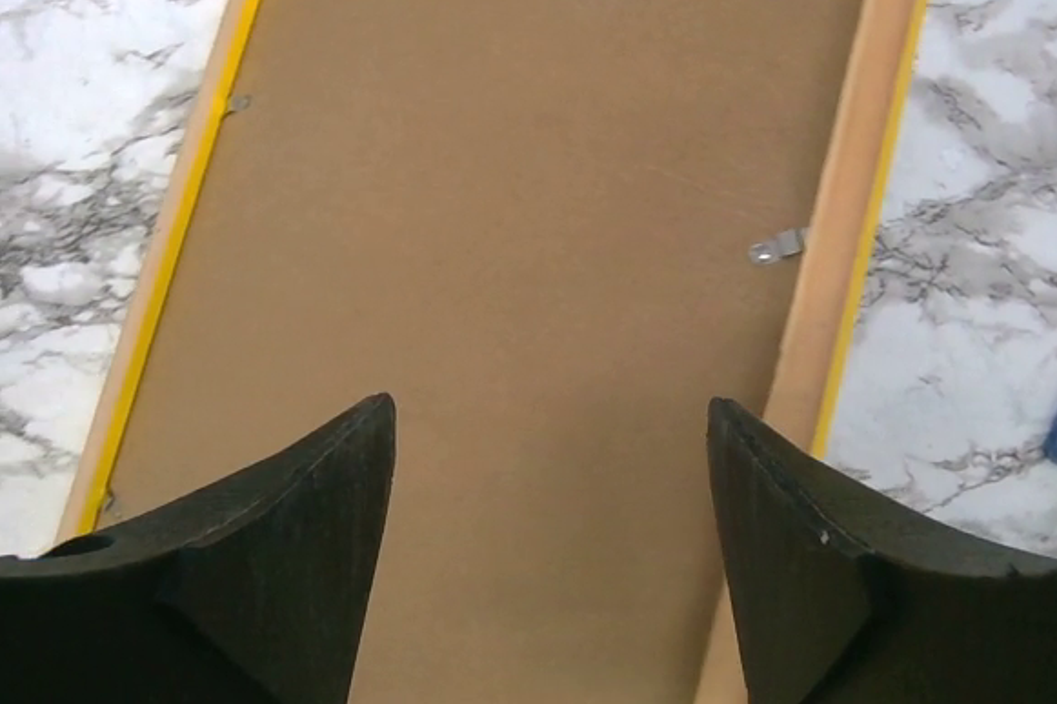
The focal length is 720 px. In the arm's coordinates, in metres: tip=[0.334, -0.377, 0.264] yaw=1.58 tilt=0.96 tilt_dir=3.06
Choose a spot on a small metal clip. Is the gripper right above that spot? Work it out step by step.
Small metal clip: at (788, 242)
Going straight down, the gripper lands at: (520, 399)
Error right in the image: about 0.085 m
Error up in the image: about 0.052 m
Image right, in the arm's axes = (cos(yaw), sin(yaw)) = (cos(1.58), sin(1.58)) = (-0.009, 1.000)
Image up, in the arm's axes = (-sin(yaw), cos(yaw)) = (-1.000, -0.009)
Move = error right * image right + error up * image up = 0.085 * (-0.009, 1.000) + 0.052 * (-1.000, -0.009) = (-0.053, 0.085) m
Target = tip + move = (0.334, -0.377) + (-0.053, 0.085) = (0.281, -0.292) m
Length of the move = sqrt((-0.053)^2 + 0.085^2) = 0.100 m
Lined up (within 0.02 m)? 0.100 >= 0.02, so no
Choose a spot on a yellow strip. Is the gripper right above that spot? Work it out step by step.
Yellow strip: at (106, 464)
Going straight down, the gripper lands at: (520, 399)
Error right in the image: about -0.199 m
Error up in the image: about -0.036 m
Image right, in the arm's axes = (cos(yaw), sin(yaw)) = (cos(1.58), sin(1.58)) = (-0.009, 1.000)
Image up, in the arm's axes = (-sin(yaw), cos(yaw)) = (-1.000, -0.009)
Move = error right * image right + error up * image up = -0.199 * (-0.009, 1.000) + (-0.036) * (-1.000, -0.009) = (0.038, -0.199) m
Target = tip + move = (0.334, -0.377) + (0.038, -0.199) = (0.372, -0.576) m
Length of the move = sqrt(0.038^2 + (-0.199)^2) = 0.203 m
Lined up (within 0.02 m)? 0.203 >= 0.02, so no
